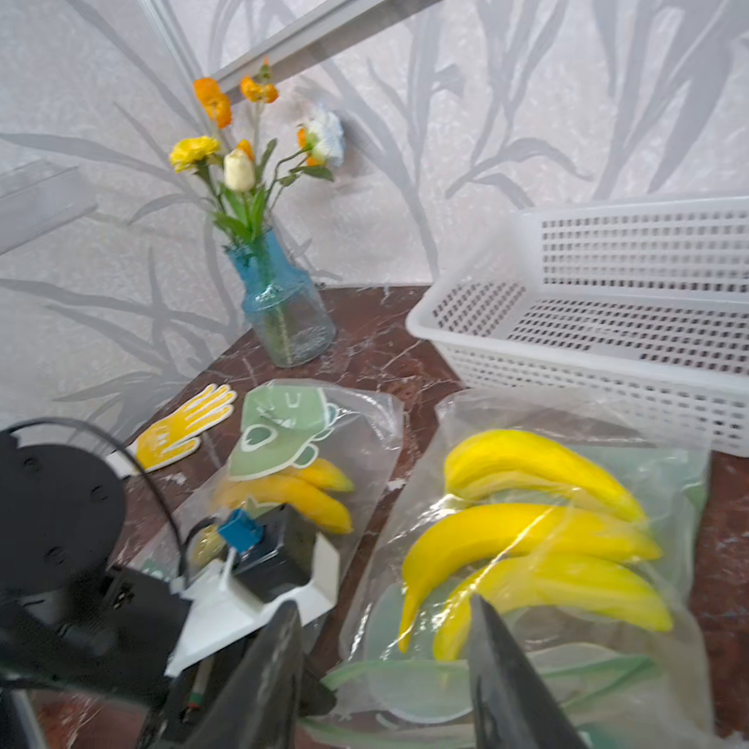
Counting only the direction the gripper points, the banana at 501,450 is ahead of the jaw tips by 218 millimeters.
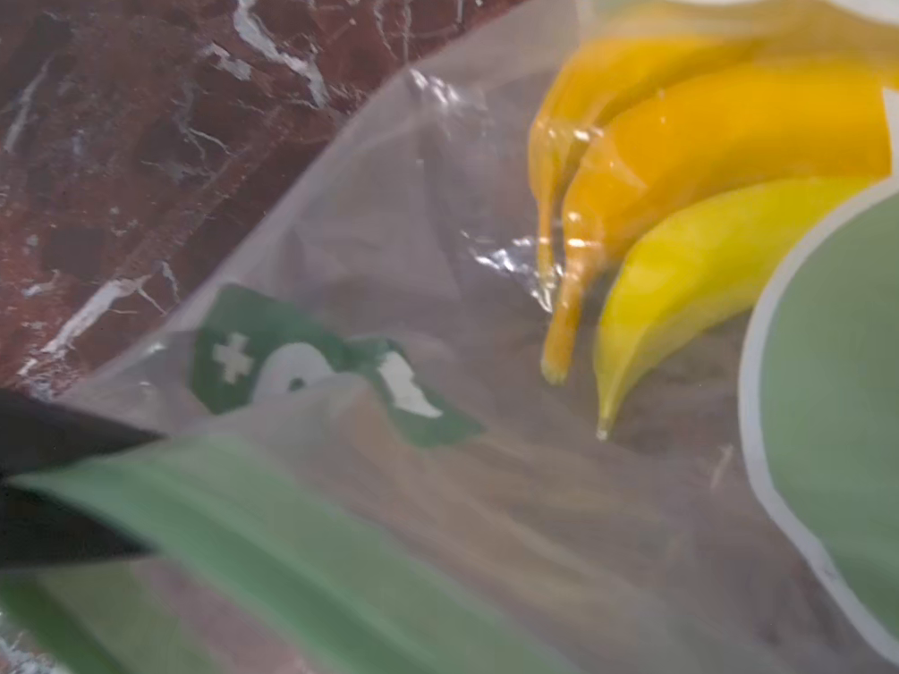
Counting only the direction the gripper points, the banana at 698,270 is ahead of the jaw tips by 67 millimeters.
